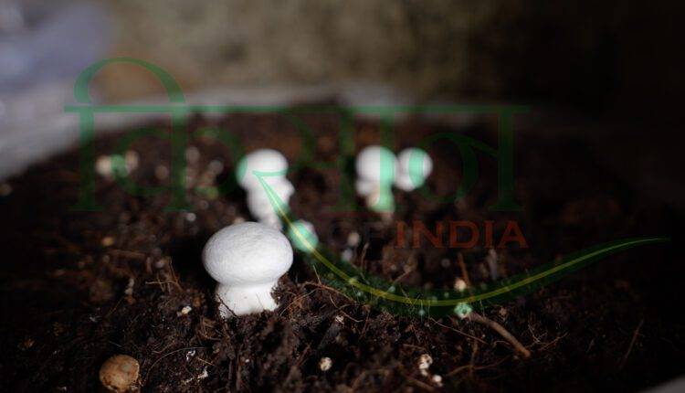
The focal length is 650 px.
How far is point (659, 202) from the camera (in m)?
0.378
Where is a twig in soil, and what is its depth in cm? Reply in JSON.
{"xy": [500, 331], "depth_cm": 27.3}
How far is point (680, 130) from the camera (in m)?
0.415
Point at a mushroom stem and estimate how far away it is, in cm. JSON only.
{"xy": [245, 299], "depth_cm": 28.0}
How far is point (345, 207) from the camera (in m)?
0.381
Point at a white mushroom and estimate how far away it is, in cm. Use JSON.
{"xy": [247, 266], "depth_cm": 26.2}
